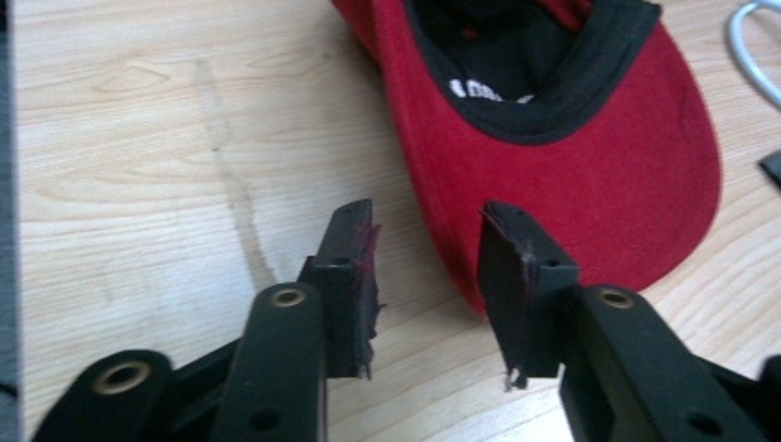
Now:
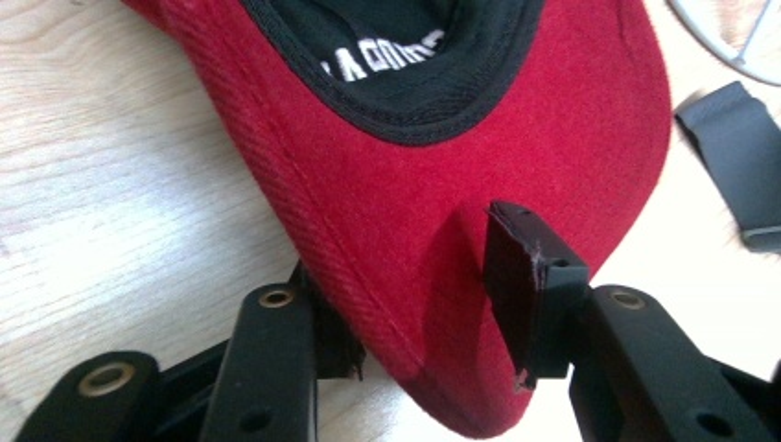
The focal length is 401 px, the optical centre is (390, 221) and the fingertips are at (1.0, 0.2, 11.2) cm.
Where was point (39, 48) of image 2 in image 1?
[304, 80]
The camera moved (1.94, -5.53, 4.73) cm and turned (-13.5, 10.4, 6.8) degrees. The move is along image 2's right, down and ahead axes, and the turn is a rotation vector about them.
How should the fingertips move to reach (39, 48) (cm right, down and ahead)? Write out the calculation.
Same point in image 1: (304, 80)
Lens distortion: small
Without the rotation = (304, 80) rotated by (13.5, -10.4, -6.8) degrees = (181, -34)
Disparity in x = 181 − 39 = 142 px
Pixels from centre = 181 − 390 = -209 px
Depth = (focal length × move right − pixels from centre × move ahead) / disparity = (401 × 1.94 − (-209) × 4.73) / 142 = (777.94 − (-988.57)) / 142 = 1766.51 / 142 = 12.4 cm
Right of the camera = (x − centre x) × depth / focal length = (39 − 390) × 12.4 / 401 = -10.9 cm
Down from the camera = (y − centre y) × depth / focal length = (48 − 221) × 12.4 / 401 = -5.3 cm
Offset = (right, down, depth) − fingertips = (-10.9, -5.3, 12.4) − (1.0, 0.2, 11.2) = (-11.9, -5.5, 1.2) cm
Between the fingers? no
